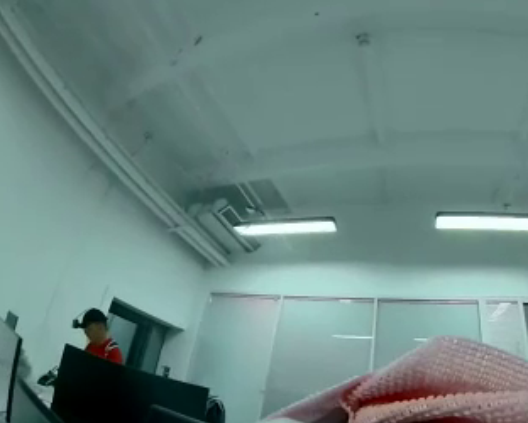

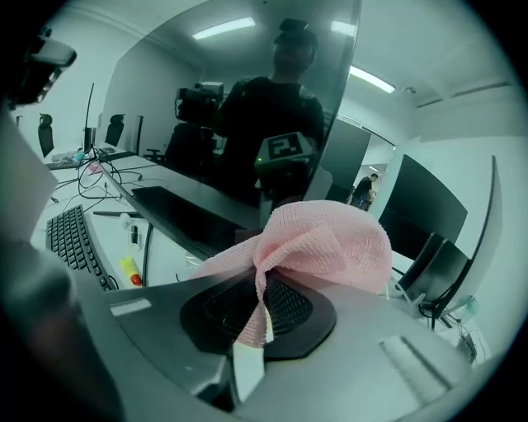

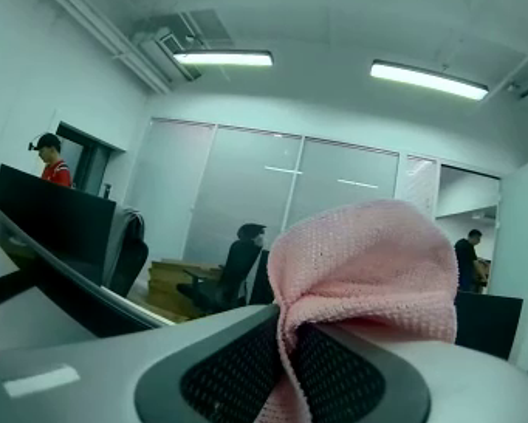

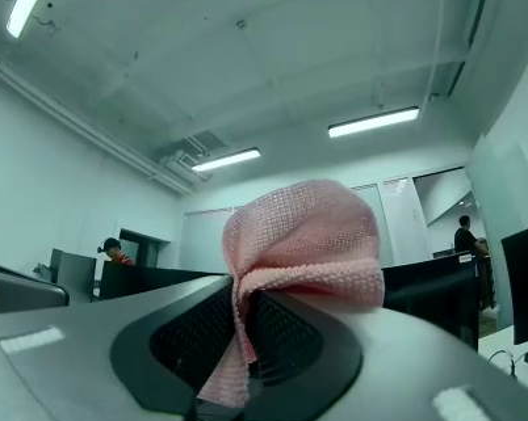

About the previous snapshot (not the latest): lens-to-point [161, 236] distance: 9.8 feet
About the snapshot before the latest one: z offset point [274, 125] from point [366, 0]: 4.0 feet
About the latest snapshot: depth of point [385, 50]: 6.0 feet
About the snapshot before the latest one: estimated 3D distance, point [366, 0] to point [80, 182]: 13.8 feet
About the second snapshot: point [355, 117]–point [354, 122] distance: 0.5 feet
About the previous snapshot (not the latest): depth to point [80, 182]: 9.8 feet
